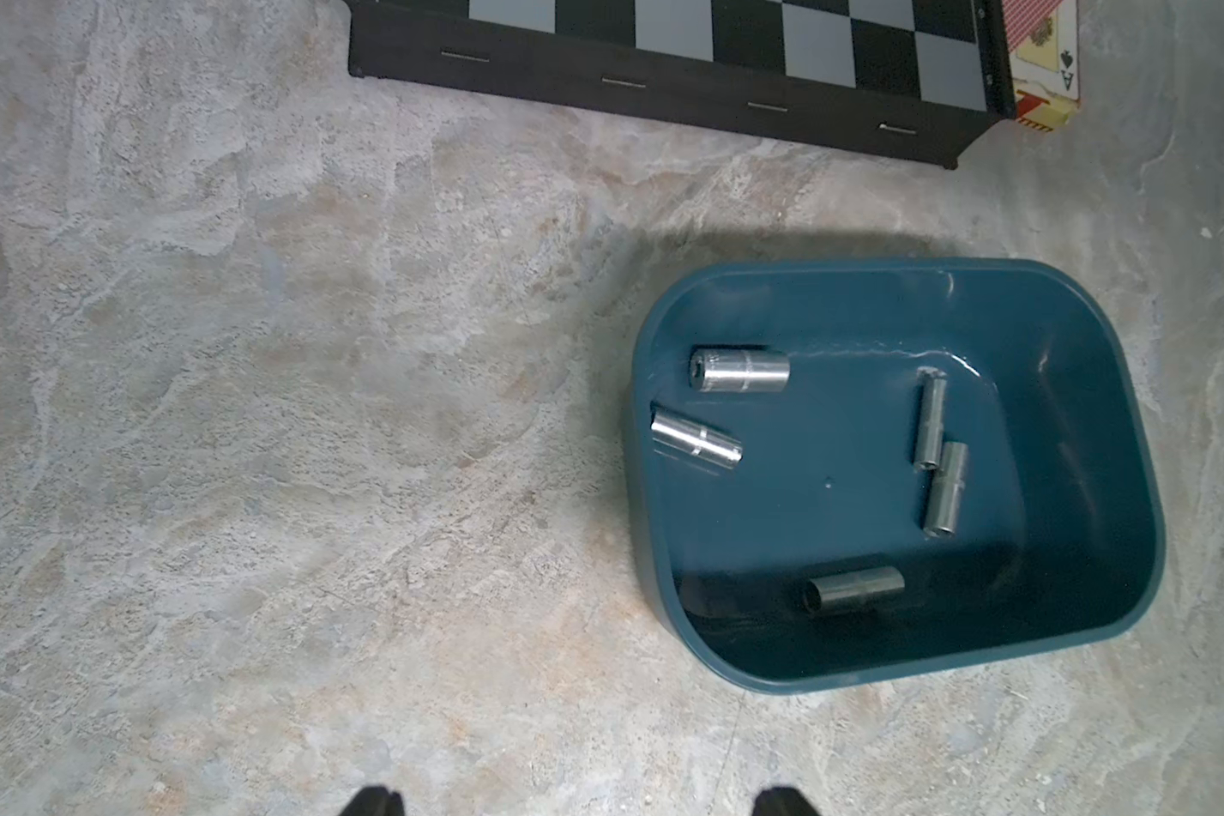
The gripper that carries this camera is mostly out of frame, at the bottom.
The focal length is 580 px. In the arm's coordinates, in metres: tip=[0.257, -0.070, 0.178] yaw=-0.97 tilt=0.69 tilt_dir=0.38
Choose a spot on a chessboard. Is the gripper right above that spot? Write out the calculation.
Chessboard: pixel (656, 19)
Where the gripper would land: (513, 686)
Offset right in the image: about 0.062 m
Offset up in the image: about 0.299 m
Image right, in the arm's axes = (cos(yaw), sin(yaw)) = (cos(-0.97), sin(-0.97)) = (0.565, -0.825)
Image up, in the arm's axes = (-sin(yaw), cos(yaw)) = (0.825, 0.565)
Move = offset right * image right + offset up * image up = 0.062 * (0.565, -0.825) + 0.299 * (0.825, 0.565) = (0.282, 0.118) m
New position = tip + move = (0.257, -0.070) + (0.282, 0.118) = (0.539, 0.048) m
Length of the move = sqrt(0.282^2 + 0.118^2) = 0.306 m
Lined up (within 0.02 m)? 0.306 >= 0.02, so no
